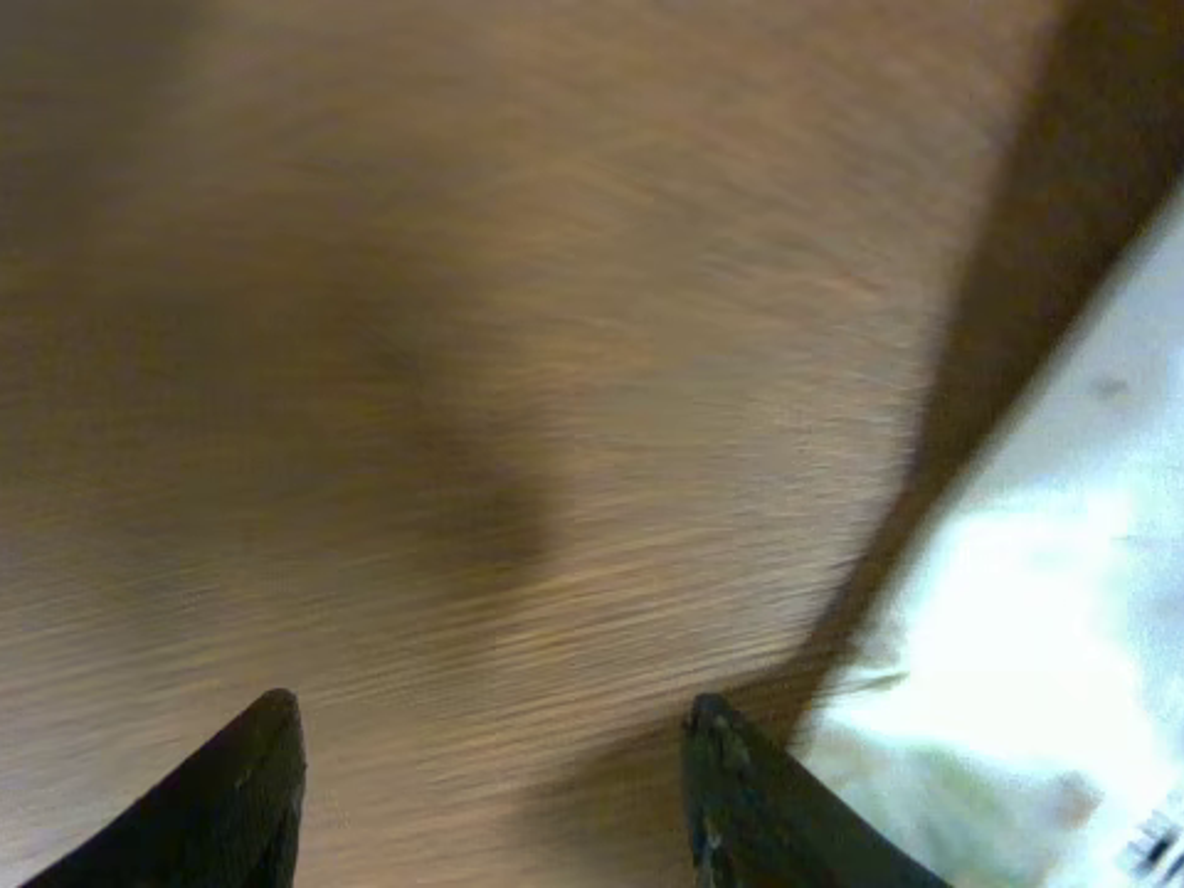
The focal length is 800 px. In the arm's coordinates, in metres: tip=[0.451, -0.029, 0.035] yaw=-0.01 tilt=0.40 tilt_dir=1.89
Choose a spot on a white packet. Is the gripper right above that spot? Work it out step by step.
White packet: pixel (1113, 617)
Going straight down, the gripper lands at: (524, 628)
Error right in the picture ≈ 0.091 m
Error up in the picture ≈ 0.006 m
Picture right, in the arm's axes = (cos(yaw), sin(yaw)) = (cos(-0.01), sin(-0.01)) = (1.000, -0.010)
Picture up, in the arm's axes = (-sin(yaw), cos(yaw)) = (0.010, 1.000)
Move = error right × picture right + error up × picture up = 0.091 × (1.000, -0.010) + 0.006 × (0.010, 1.000) = (0.091, 0.005) m
Target = tip + move = (0.451, -0.029) + (0.091, 0.005) = (0.542, -0.024) m
Distance to move = √(0.091² + 0.005²) = 0.091 m
Lined up (within 0.02 m)? 0.091 ≥ 0.02, so no
